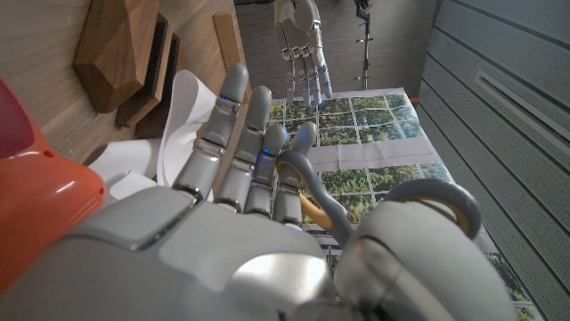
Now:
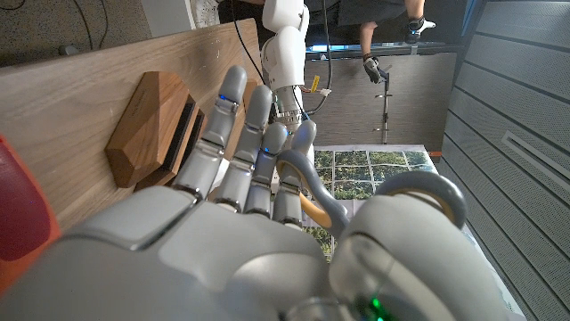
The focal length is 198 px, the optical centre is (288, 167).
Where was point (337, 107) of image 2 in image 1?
hidden
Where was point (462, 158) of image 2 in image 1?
[437, 101]
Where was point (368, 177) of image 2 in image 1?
[351, 123]
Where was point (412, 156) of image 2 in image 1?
[393, 99]
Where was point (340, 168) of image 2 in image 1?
[324, 116]
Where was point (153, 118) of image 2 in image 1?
[123, 28]
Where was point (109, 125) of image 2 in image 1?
[70, 35]
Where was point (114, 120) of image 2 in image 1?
[75, 31]
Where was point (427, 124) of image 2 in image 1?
[407, 69]
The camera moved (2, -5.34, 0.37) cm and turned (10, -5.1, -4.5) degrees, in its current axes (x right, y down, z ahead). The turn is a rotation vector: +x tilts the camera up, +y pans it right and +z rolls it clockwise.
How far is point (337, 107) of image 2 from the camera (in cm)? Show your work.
In image 1: hidden, so can't triangulate
Depth by eye ≈ 194.0 cm
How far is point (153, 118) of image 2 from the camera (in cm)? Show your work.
In image 1: (123, 28)
Lens distortion: small, but non-square pixels can throw off triangulation
Depth by eye ≈ 24.2 cm
